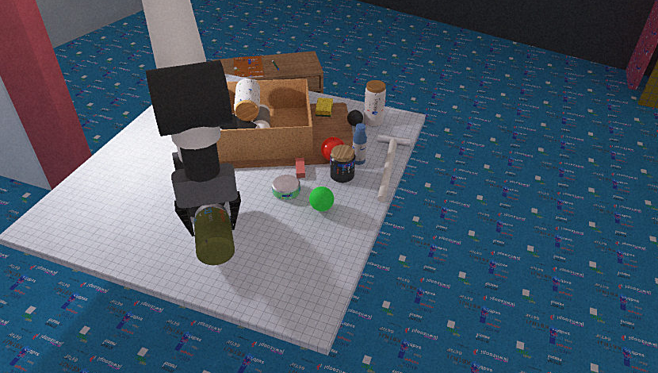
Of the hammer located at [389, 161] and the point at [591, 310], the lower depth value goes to the hammer located at [389, 161].
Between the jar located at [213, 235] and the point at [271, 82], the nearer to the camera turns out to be the jar located at [213, 235].
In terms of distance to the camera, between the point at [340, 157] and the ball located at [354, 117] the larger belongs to the ball located at [354, 117].
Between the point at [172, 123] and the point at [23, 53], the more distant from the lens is the point at [23, 53].
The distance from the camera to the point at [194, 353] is 7.1ft.
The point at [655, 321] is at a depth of 7.5ft.
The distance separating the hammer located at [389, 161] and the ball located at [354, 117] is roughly 0.8ft.
